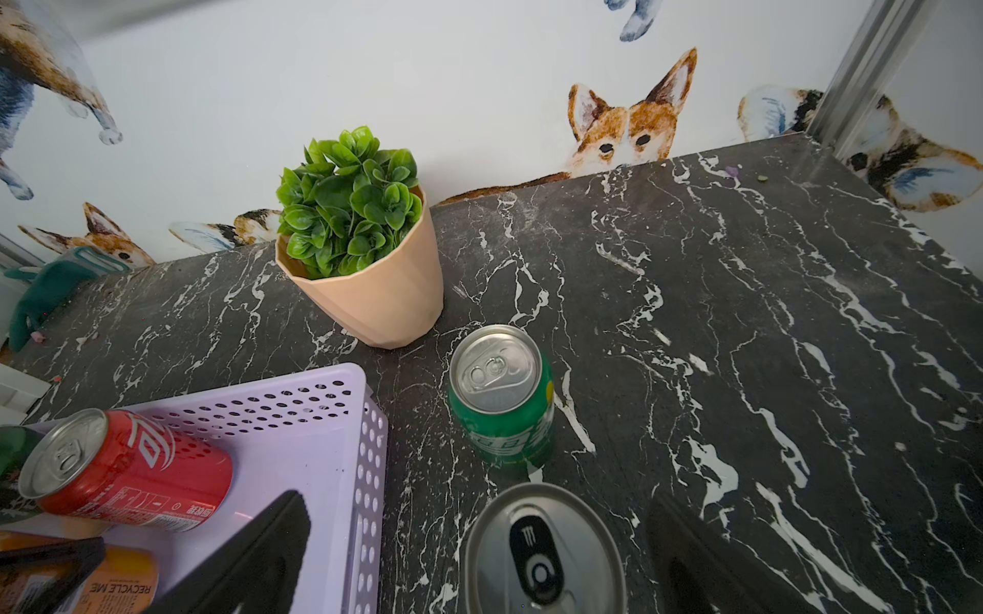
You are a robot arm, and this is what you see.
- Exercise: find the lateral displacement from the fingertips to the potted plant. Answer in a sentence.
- I'd say 96mm to the left.
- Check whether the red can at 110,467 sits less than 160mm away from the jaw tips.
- No
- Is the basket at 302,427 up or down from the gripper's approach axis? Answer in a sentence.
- In the end effector's frame, pointing straight at the basket at 302,427 requires the gripper to move down.
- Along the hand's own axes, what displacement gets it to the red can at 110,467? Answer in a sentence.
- Move 246mm to the left, 102mm down and 97mm forward.
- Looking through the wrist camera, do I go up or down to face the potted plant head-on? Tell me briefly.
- Up, toward the potted plant.
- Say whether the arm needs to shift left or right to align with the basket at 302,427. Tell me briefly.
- From what I can see, left.
